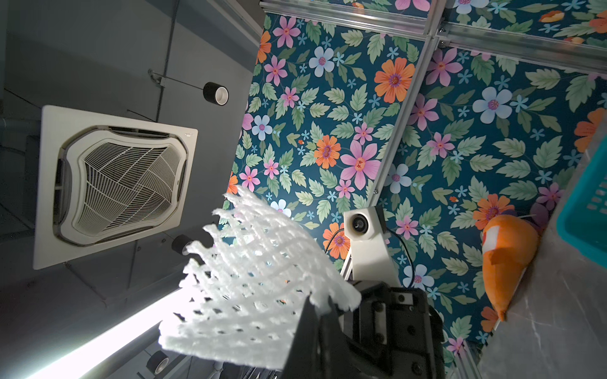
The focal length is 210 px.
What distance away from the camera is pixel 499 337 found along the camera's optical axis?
0.513 m

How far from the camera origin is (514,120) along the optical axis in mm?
552

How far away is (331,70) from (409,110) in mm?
270

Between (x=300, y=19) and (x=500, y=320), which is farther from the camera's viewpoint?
(x=300, y=19)

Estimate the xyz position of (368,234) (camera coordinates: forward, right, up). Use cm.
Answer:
(23.2, 6.0, -5.0)

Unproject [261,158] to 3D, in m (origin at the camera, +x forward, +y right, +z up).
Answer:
(0.797, -0.194, 0.092)

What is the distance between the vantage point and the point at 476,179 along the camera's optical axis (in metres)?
0.593

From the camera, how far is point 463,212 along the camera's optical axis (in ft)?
2.003

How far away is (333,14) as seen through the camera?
0.644 m

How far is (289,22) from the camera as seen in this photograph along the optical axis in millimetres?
708

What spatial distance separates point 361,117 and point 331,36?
0.261 meters

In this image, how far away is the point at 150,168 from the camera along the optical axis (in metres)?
1.490

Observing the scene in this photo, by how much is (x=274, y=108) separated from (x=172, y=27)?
5.797 ft

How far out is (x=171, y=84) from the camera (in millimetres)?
1908

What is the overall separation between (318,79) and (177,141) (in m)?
1.381

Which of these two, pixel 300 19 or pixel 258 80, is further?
pixel 258 80

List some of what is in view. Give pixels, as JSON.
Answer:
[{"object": "foam net", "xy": [256, 288]}]

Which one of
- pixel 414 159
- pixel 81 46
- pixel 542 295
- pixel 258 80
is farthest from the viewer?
pixel 81 46
